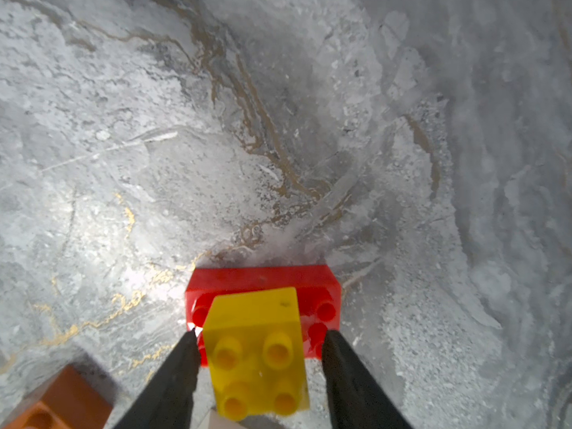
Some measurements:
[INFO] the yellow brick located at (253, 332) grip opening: 2.9 centimeters
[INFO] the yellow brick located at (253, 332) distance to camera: 8.4 centimeters
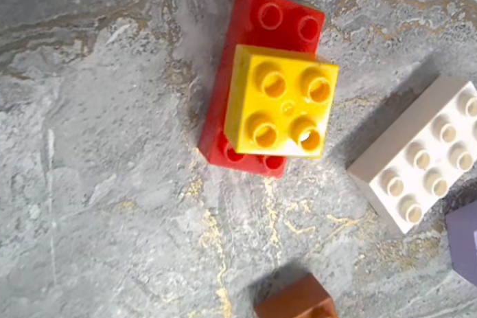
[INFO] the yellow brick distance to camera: 15.3 centimeters
